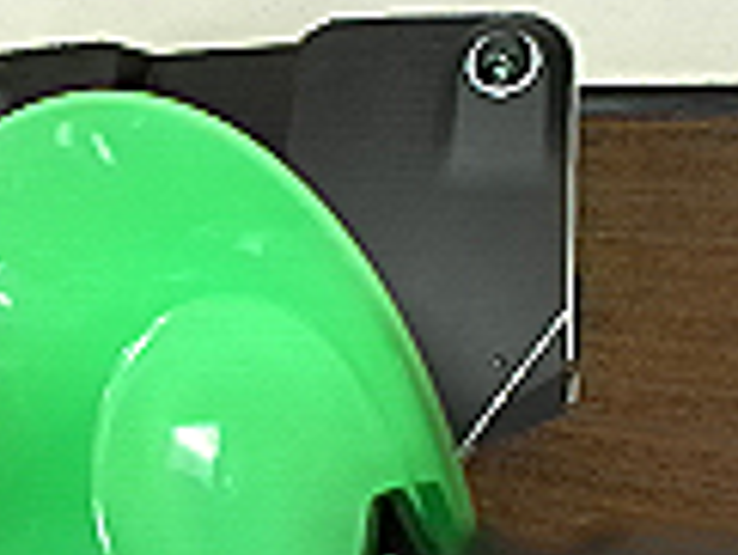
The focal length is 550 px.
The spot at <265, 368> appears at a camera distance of 16.4 cm.
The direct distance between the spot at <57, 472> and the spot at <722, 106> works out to 77.9 cm.
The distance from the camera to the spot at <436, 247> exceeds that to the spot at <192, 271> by 25.2 cm.
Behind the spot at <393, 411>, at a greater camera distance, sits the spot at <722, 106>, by 56.7 cm.
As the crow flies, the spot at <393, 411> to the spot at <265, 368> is 5.7 cm.
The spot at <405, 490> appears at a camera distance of 12.1 cm.
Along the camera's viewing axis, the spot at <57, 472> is 17.7 cm out.
